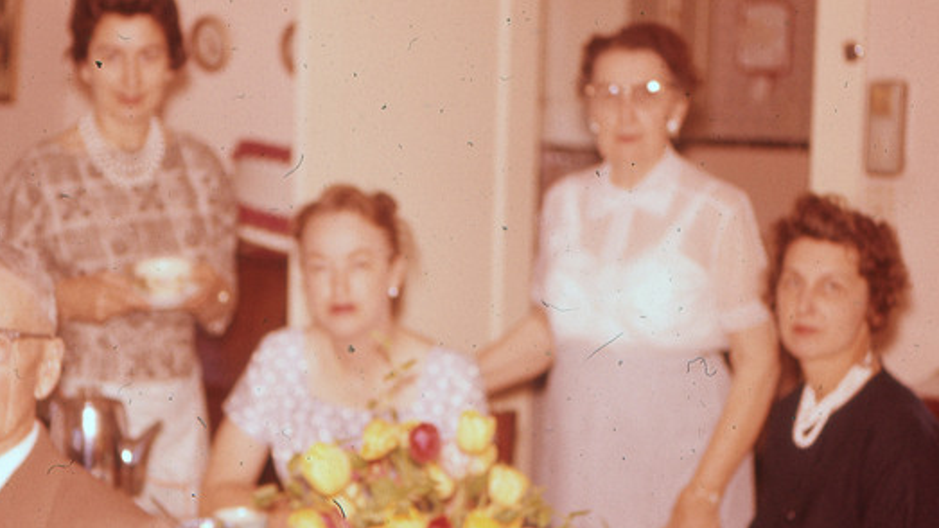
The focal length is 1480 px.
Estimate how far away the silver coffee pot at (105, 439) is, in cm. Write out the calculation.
Edge pixels: (48, 406), (149, 464)
Real span ≈ 17.2 cm
Span in pixels = √((149 - 48)² + (464 - 406)²) = 116 px
Distance = focal length × real span / span in pixels = 1480 × 17.2 / 116 = 219.4 cm
